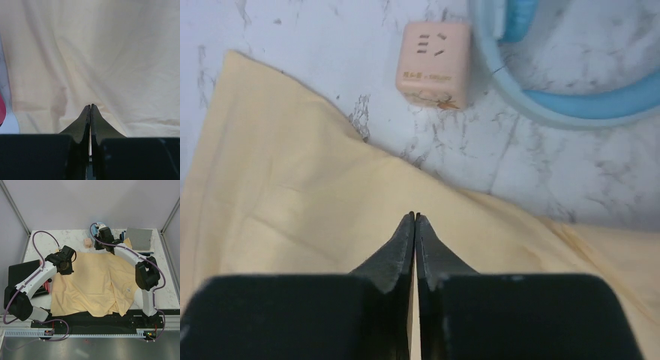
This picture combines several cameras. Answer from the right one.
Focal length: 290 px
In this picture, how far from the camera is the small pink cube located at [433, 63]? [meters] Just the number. 0.232
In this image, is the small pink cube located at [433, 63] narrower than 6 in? yes
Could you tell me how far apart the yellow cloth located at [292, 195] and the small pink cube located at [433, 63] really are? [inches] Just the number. 8.1
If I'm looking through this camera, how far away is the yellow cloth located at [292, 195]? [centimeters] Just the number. 32.0
